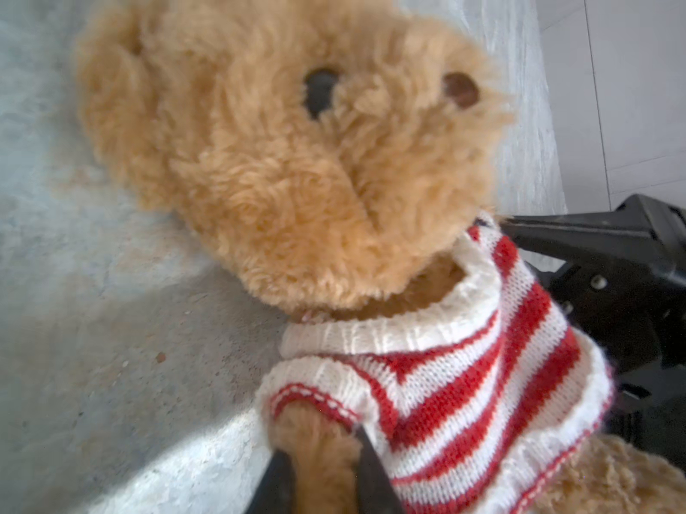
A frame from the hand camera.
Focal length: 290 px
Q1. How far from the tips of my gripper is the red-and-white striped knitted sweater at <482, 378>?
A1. 57 mm.

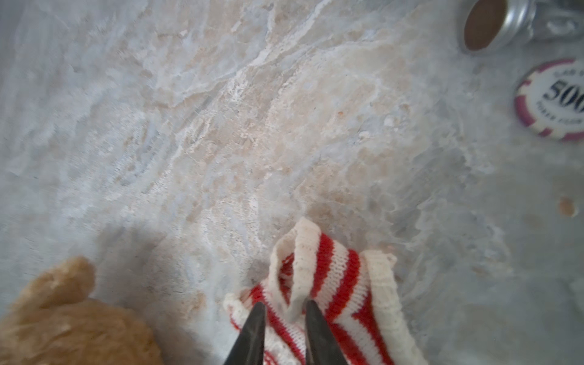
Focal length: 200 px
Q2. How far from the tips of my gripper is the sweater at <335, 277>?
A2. 32 mm.

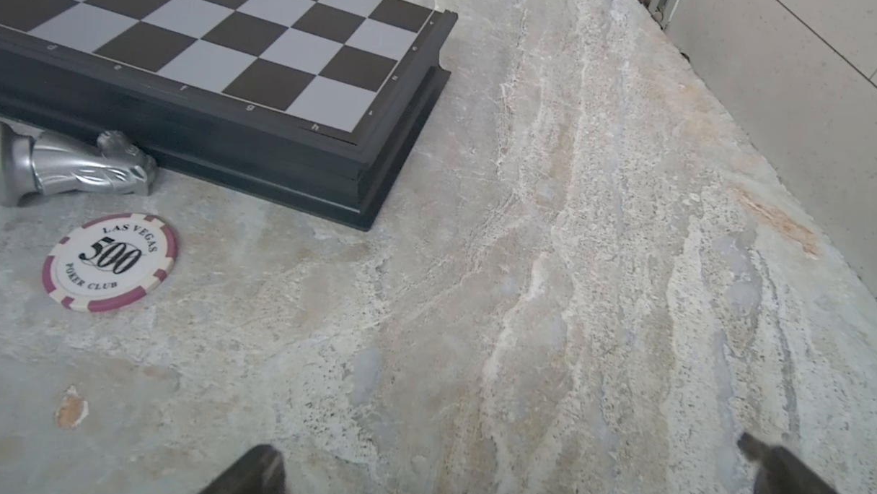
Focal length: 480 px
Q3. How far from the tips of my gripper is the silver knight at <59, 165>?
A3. 204 mm.

